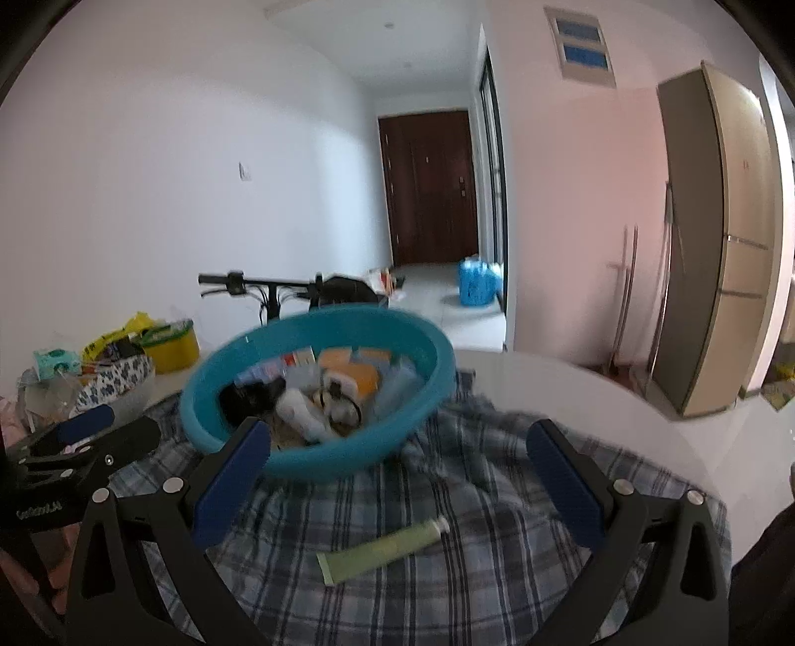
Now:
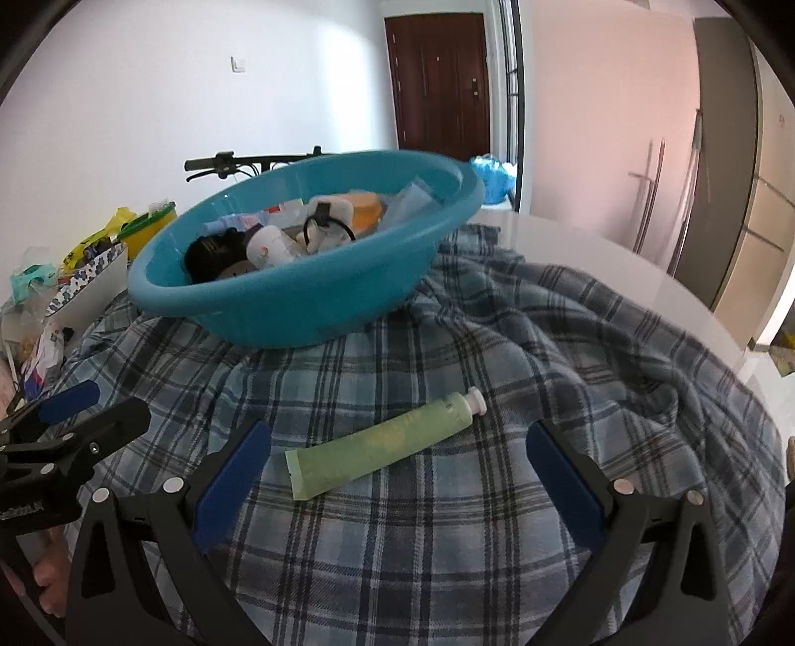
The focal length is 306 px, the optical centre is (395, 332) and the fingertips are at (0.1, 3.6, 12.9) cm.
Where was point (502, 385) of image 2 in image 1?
[461, 513]
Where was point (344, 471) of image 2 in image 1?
[357, 568]
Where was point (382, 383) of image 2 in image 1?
[381, 510]
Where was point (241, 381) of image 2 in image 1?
[278, 506]
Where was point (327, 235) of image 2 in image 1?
[339, 404]
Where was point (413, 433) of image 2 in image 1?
[402, 544]
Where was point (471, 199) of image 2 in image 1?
[449, 370]
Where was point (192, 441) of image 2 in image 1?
[243, 546]
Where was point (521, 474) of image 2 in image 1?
[471, 566]
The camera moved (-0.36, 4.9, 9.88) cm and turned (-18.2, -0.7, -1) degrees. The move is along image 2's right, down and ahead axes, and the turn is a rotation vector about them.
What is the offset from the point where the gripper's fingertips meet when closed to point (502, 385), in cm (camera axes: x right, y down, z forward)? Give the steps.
Match in image 1: (461, 513)
Lens distortion: too large to triangulate
Depth by eye ~ 16.8 cm
Right of the camera ~ 6.2 cm
Down from the camera ~ 3.1 cm
Offset = (right, down, depth) - fingertips = (6.2, 3.1, 16.8) - (0.1, 3.6, 12.9) = (6.1, -0.5, 3.9) cm
If I closed now, would that point be between the fingertips? no
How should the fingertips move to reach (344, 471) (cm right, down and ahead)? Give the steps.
Match in image 1: (357, 568)
Lens distortion: too large to triangulate
Depth by eye ~ 15.1 cm
Right of the camera ~ -2.8 cm
Down from the camera ~ 7.5 cm
Offset = (right, down, depth) - fingertips = (-2.8, 7.5, 15.1) - (0.1, 3.6, 12.9) = (-2.9, 3.9, 2.2) cm
If I closed now, would that point be between the fingertips? no
